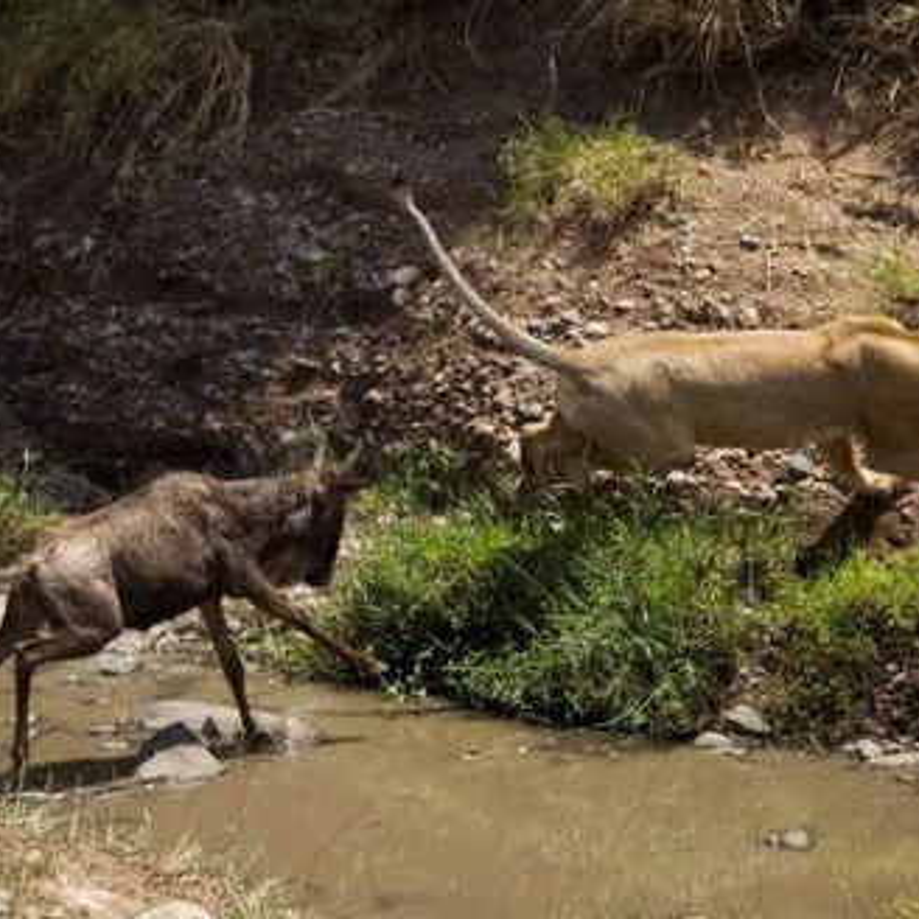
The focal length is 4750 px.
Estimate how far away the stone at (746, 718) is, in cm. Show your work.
Edges: (723, 710), (771, 731)
Real span ≈ 17.4 cm
Span in the image = √((771 − 723)² + (731 − 710)²) = 52 px
Distance from the camera = focal length × real span ÷ span in the image = 4750 × 17.4 ÷ 52 = 1589.4 cm
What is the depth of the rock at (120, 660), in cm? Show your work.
Edges: (89, 662), (144, 657)
Real span ≈ 20.8 cm
Span in the image = √((144 − 89)² + (662 − 657)²) = 55 px
Distance from the camera = focal length × real span ÷ span in the image = 4750 × 20.8 ÷ 55 = 1796.4 cm
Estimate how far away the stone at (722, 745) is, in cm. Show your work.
Edges: (693, 739), (746, 752)
Real span ≈ 17.6 cm
Span in the image = √((746 − 693)² + (752 − 739)²) = 55 px
Distance from the camera = focal length × real span ÷ span in the image = 4750 × 17.6 ÷ 55 = 1520.0 cm
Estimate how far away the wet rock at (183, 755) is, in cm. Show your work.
Edges: (133, 767), (223, 767)
Real span ≈ 28.8 cm
Span in the image = 223 − 133 = 90 px
Distance from the camera = focal length × real span ÷ span in the image = 4750 × 28.8 ÷ 90 = 1520.0 cm
